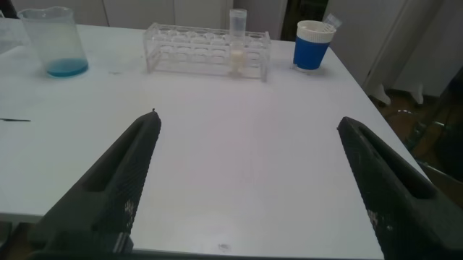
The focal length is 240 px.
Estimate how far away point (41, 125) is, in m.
0.33
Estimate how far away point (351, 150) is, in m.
0.10
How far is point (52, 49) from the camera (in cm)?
39.7
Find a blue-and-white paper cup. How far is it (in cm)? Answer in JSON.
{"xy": [315, 32], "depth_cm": 45.0}
